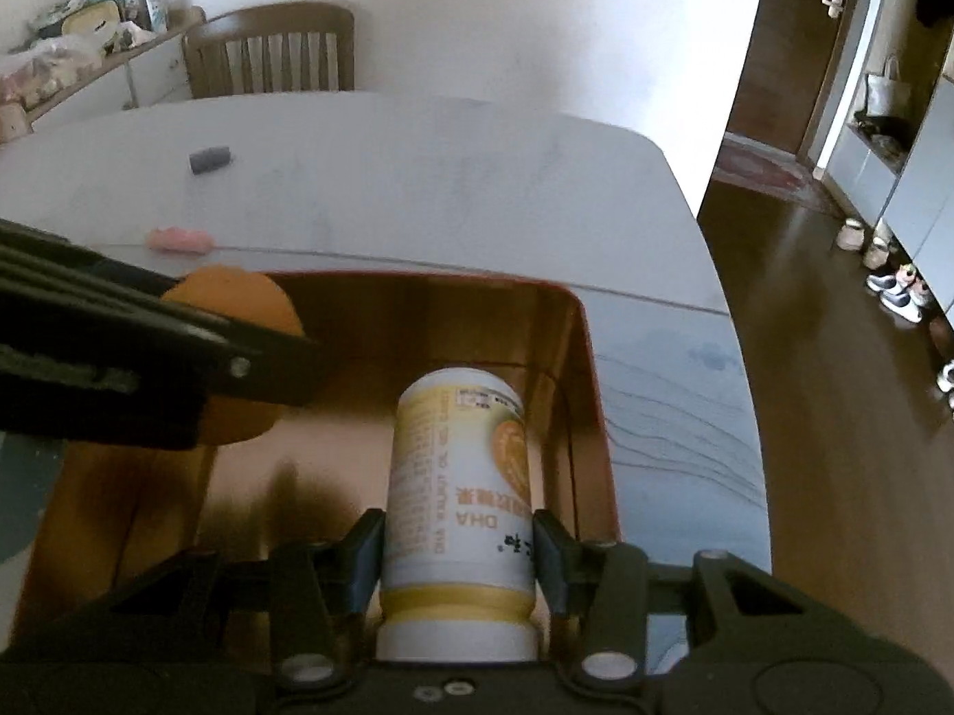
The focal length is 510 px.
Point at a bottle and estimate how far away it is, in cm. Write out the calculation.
Location: (457, 474)
Endpoints: (386, 515), (531, 515)
Size in the image = 531 - 386 = 145 px
True size ~ 3.6 cm
Distance = focal length * true size / size in the image = 510 * 3.6 / 145 = 12.7 cm
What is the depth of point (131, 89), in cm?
75.1
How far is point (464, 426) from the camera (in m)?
0.132
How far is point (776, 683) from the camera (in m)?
0.046
